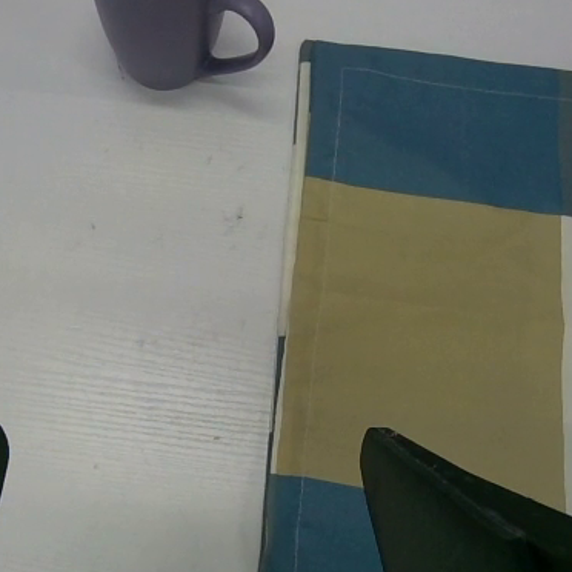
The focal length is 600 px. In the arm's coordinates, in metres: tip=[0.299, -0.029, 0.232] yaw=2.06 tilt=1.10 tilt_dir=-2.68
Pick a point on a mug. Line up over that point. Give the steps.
Mug: pixel (176, 34)
Where the gripper would land: (178, 475)
Error right in the image ≈ -0.006 m
Error up in the image ≈ 0.244 m
Image right, in the arm's axes = (cos(yaw), sin(yaw)) = (cos(2.06), sin(2.06)) = (-0.470, 0.883)
Image up, in the arm's axes = (-sin(yaw), cos(yaw)) = (-0.883, -0.470)
Move = error right × image right + error up × image up = -0.006 × (-0.470, 0.883) + 0.244 × (-0.883, -0.470) = (-0.213, -0.120) m
Target = tip + move = (0.299, -0.029) + (-0.213, -0.120) = (0.086, -0.149) m
Distance to move = √((-0.213)² + (-0.120)²) = 0.244 m
Lined up before the move (within 0.02 m)? 0.244 ≥ 0.02, so no
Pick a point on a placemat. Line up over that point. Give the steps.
Placemat: pixel (443, 299)
Where the gripper would land: (178, 475)
Error right in the image ≈ 0.166 m
Error up in the image ≈ 0.112 m
Image right, in the arm's axes = (cos(yaw), sin(yaw)) = (cos(2.06), sin(2.06)) = (-0.470, 0.883)
Image up, in the arm's axes = (-sin(yaw), cos(yaw)) = (-0.883, -0.470)
Move = error right × image right + error up × image up = 0.166 × (-0.470, 0.883) + 0.112 × (-0.883, -0.470) = (-0.177, 0.094) m
Target = tip + move = (0.299, -0.029) + (-0.177, 0.094) = (0.122, 0.065) m
Distance to move = √((-0.177)² + 0.094²) = 0.200 m
Lined up before the move (within 0.02 m)? 0.200 ≥ 0.02, so no
